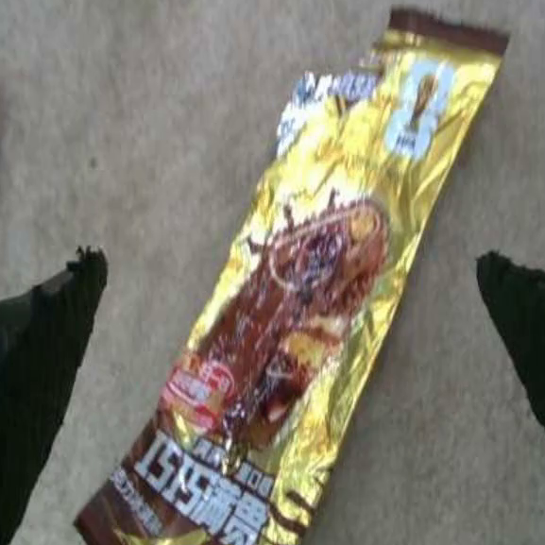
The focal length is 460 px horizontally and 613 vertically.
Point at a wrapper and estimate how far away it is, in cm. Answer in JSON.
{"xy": [220, 482], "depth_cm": 18.7}
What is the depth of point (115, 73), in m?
0.259
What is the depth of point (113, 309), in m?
0.231
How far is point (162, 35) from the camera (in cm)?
25.7
